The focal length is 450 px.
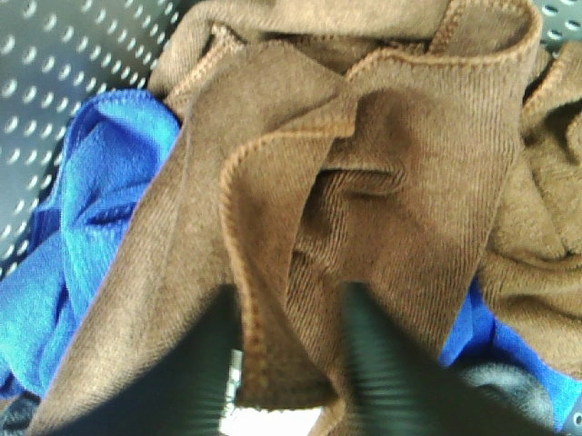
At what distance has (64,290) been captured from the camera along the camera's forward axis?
170 mm

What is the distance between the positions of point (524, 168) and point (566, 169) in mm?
16

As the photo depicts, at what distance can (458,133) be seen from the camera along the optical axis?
0.161m

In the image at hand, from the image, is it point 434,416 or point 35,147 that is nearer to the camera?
point 434,416

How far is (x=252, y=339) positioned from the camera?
9.5 cm

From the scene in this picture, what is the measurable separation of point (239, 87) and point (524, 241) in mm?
119

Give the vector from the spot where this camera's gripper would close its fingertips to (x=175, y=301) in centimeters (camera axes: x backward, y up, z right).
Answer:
(-1.8, 0.0, -3.5)

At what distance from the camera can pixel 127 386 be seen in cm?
7.2

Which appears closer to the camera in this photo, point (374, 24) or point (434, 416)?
point (434, 416)

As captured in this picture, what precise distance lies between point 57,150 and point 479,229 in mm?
158

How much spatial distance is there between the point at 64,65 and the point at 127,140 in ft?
0.123

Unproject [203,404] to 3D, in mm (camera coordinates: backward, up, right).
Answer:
(-66, -30, -13)

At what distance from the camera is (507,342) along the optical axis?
0.195m

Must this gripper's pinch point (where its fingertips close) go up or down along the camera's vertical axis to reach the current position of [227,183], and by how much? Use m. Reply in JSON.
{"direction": "up", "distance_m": 0.036}

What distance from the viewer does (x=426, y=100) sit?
0.510 feet

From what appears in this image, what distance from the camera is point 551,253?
168 millimetres

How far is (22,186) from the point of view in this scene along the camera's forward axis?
15.3 centimetres

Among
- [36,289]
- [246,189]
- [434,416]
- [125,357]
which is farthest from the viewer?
[36,289]

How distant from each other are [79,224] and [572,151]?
0.587ft

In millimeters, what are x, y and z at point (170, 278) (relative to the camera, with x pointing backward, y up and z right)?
(-140, -25, -37)

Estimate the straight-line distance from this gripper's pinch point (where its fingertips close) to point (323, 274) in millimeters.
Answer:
41

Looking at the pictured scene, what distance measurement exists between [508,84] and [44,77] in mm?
139

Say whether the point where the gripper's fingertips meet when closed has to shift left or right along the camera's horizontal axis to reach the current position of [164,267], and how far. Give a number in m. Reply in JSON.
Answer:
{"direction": "left", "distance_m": 0.039}

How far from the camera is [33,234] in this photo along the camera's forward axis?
0.563 feet

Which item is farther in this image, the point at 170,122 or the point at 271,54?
the point at 170,122

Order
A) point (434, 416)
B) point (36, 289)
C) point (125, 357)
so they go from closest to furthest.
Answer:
point (434, 416) → point (125, 357) → point (36, 289)

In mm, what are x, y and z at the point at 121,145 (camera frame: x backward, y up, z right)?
(-167, 19, -62)
